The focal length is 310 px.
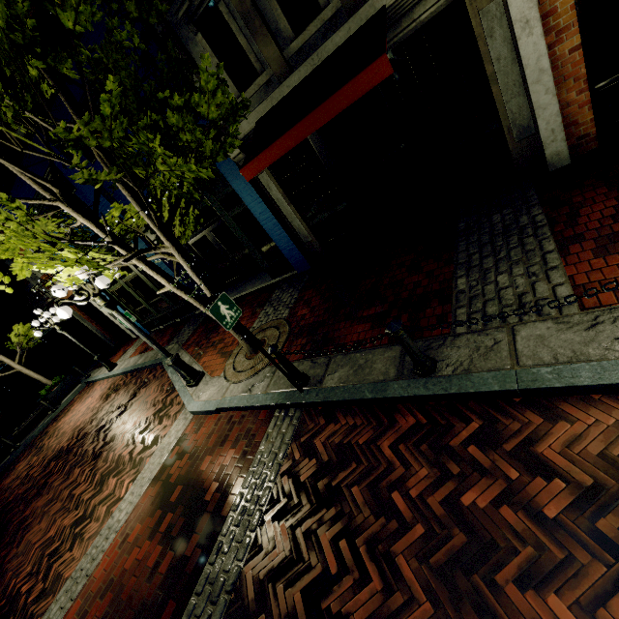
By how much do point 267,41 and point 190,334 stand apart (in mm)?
8399

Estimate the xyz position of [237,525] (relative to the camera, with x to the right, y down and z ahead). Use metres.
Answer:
(-0.90, 2.71, 3.87)

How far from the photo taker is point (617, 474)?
2.27 metres

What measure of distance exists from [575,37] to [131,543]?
390 inches

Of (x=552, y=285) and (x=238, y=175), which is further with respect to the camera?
(x=238, y=175)

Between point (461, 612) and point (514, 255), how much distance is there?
4.02 meters

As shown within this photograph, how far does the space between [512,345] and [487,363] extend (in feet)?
1.04

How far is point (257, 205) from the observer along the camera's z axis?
7797 mm

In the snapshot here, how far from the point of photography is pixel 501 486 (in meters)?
2.62

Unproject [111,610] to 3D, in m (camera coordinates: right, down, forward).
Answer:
(-2.58, 3.94, 4.04)

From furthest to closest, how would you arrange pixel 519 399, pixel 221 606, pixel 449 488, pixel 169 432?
pixel 169 432 > pixel 221 606 > pixel 519 399 > pixel 449 488

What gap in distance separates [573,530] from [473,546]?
0.70 metres

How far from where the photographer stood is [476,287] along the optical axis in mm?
4301

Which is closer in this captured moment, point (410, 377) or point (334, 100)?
point (410, 377)

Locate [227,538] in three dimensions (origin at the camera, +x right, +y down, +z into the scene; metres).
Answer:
(-1.01, 2.82, 3.82)

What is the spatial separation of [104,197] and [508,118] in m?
10.6

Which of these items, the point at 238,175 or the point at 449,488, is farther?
the point at 238,175

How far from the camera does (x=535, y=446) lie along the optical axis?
8.80 ft

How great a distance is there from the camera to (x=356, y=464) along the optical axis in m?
3.55

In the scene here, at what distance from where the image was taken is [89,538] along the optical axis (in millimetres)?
5555

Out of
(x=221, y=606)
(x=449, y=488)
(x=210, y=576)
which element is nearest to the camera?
(x=449, y=488)

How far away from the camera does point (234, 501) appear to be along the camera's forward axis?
4.19 meters

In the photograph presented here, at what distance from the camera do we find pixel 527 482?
2.53 metres
